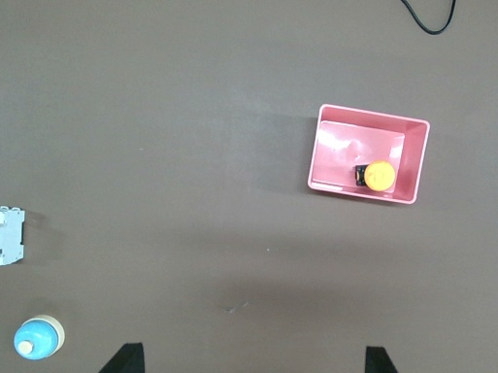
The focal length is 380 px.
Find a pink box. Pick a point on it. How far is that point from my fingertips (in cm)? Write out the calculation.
Where the fingertips would meet: pixel (258, 355), depth ≈ 16.4 cm
Pink box: pixel (337, 152), depth ≈ 55.3 cm
Ahead = object depth - fingertip depth = 55.3 - 16.4 = 38.9 cm
Right of the fingertips ≈ 9.1 cm
Down from the fingertips ≈ -15.7 cm
Straight-line distance = sqrt(ahead^2 + right^2 + down^2) = sqrt(38.9^2 + 9.1^2 + (-15.7)^2) = 42.9 cm
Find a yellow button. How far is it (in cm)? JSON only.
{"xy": [381, 174], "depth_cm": 47.9}
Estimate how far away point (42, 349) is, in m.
0.54
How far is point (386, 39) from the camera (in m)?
0.54
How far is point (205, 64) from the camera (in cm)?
53.7
